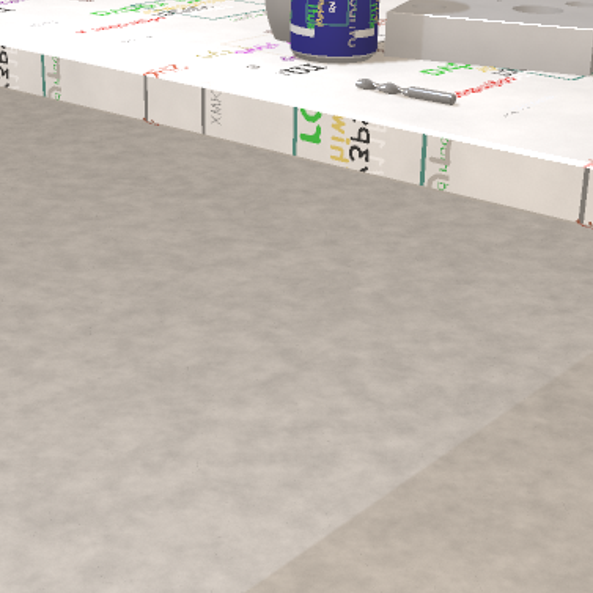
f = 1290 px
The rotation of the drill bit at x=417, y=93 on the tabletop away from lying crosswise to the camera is 36 deg.
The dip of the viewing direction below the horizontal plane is 22 deg.
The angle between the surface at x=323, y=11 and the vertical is 0 deg.
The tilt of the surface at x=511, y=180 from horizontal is 90 deg.
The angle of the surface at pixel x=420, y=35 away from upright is 0 deg.
